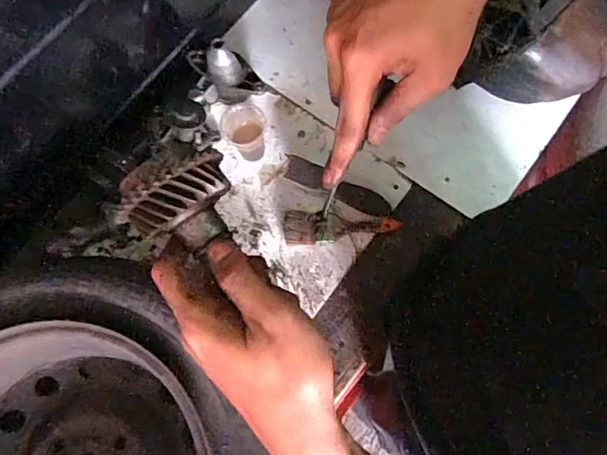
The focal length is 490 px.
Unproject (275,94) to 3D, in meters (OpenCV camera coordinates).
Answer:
(-0.048, -0.229, 0.853)

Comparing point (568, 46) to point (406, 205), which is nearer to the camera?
point (568, 46)

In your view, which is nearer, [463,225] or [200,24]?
[463,225]

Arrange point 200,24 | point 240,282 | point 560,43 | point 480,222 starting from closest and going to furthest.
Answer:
1. point 240,282
2. point 560,43
3. point 480,222
4. point 200,24

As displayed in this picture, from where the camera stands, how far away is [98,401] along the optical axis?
0.70 m

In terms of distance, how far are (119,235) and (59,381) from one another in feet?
0.73

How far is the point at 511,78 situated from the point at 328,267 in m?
0.38

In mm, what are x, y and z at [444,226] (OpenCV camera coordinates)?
(221, -2, 761)

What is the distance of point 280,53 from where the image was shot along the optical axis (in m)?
0.87

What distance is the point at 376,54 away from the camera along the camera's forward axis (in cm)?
28.7

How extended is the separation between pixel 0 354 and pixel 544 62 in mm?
790

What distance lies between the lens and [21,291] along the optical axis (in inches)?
23.86

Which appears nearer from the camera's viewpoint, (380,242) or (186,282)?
(186,282)

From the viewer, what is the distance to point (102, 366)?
0.71 meters

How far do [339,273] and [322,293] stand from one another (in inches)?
1.58

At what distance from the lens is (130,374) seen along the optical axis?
2.321 feet

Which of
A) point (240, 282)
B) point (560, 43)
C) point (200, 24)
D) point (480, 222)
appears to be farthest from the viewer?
point (200, 24)

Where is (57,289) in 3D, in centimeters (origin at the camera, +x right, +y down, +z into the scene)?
(-29.1, 7.3, 61.1)

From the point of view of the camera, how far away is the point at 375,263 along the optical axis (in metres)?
0.77

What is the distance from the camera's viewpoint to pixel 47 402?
69.9cm

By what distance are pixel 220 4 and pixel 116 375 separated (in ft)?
1.98

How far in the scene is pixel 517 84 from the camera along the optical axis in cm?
68.4

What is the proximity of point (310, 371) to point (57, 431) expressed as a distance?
1.884ft
